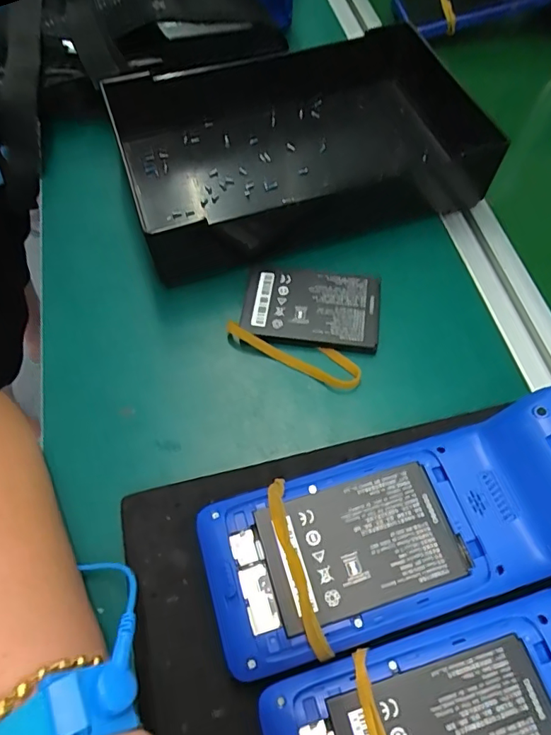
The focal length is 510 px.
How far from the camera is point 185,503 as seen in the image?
0.279m

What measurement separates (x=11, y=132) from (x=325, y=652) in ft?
1.396

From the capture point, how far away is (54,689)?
0.183 meters

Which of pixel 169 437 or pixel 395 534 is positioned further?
pixel 169 437

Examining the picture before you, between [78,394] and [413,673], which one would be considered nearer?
[413,673]

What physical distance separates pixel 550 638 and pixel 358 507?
9.8 cm

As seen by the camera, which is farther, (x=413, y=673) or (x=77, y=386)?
(x=77, y=386)

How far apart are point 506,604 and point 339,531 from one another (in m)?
0.082

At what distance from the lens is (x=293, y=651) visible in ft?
0.746

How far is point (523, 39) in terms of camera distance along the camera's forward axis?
0.612 m

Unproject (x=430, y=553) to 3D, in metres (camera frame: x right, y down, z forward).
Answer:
(0.074, 0.088, 0.244)

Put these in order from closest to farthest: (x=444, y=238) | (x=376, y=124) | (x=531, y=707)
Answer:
(x=531, y=707) → (x=444, y=238) → (x=376, y=124)

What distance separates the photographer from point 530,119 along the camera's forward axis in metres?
0.942

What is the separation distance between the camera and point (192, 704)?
0.231 metres

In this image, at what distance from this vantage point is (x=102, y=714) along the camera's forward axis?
186mm

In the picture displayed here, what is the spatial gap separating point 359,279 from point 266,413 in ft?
0.376

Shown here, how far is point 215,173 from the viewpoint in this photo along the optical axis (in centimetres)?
40.2

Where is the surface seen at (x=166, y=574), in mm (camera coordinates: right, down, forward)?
(-55, 104, 259)

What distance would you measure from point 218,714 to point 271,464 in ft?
0.391

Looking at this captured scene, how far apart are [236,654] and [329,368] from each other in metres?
0.168

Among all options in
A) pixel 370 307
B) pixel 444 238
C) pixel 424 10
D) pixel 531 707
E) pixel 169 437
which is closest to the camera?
pixel 531 707

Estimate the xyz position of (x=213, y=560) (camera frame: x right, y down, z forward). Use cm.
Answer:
(-2.9, 9.1, 24.2)

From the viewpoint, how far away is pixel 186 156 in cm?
41.9
